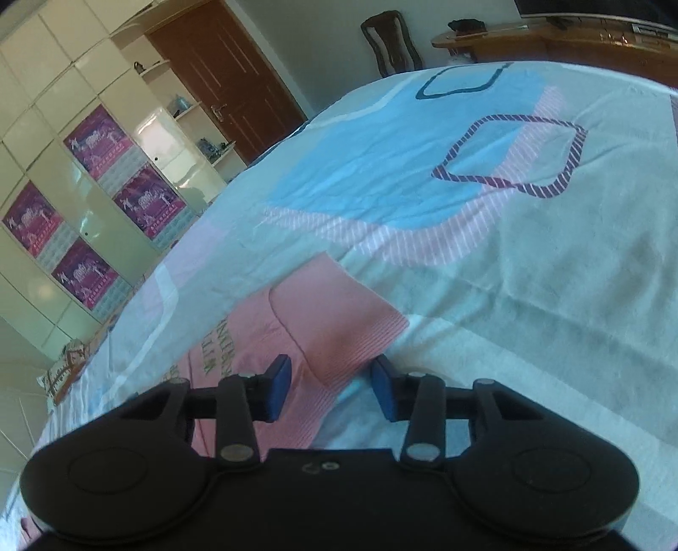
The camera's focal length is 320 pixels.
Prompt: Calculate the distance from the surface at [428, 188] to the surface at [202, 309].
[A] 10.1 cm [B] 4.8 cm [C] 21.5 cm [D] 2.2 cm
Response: C

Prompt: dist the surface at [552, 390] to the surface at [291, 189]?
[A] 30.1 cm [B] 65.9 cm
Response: A

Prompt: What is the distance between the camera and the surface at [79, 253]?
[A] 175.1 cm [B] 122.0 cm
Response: A

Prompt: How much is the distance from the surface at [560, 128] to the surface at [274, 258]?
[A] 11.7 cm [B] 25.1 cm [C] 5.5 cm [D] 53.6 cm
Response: B

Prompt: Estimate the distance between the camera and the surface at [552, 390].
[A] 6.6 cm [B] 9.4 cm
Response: B

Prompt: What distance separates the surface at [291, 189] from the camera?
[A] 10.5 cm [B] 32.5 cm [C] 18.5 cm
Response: B

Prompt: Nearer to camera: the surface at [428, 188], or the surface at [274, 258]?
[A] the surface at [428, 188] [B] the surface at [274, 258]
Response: A

